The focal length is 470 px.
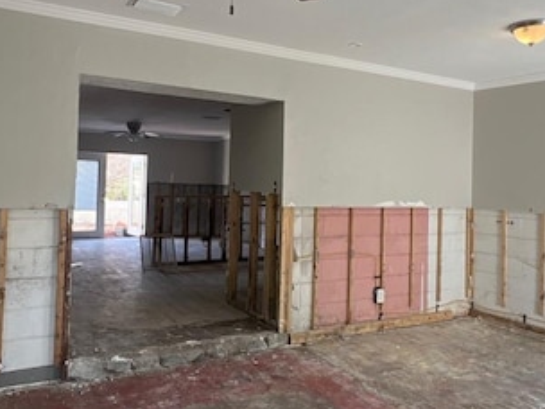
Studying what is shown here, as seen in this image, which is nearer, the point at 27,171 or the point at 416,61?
the point at 27,171

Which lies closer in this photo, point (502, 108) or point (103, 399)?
point (103, 399)

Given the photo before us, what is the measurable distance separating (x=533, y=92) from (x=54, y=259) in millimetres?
5133

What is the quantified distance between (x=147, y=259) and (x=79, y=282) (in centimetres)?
187

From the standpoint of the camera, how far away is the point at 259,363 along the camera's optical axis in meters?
4.21

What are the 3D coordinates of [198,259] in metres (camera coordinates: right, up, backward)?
(-1.37, -0.96, -8.51)

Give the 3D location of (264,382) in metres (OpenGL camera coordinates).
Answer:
(-0.08, -1.39, -3.82)

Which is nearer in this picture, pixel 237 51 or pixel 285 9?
pixel 285 9

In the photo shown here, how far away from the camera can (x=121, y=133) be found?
1069 centimetres

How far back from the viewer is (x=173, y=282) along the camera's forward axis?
660 centimetres

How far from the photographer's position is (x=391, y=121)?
17.3 feet

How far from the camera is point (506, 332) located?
5.41 metres

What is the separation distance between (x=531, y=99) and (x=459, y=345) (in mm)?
2776

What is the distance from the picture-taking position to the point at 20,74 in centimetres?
332

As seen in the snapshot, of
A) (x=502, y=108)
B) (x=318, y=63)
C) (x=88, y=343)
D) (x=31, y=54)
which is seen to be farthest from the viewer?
(x=502, y=108)

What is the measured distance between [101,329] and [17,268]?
4.04 ft

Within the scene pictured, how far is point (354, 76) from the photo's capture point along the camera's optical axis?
16.4 ft

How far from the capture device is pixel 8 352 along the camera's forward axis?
3.43 m

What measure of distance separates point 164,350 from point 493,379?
8.97 ft

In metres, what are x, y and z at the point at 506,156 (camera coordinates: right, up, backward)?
(2.68, 0.57, -5.60)

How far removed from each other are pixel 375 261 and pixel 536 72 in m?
2.67

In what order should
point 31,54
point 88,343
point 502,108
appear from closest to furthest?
1. point 31,54
2. point 88,343
3. point 502,108

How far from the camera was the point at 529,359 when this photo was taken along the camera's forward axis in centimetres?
461
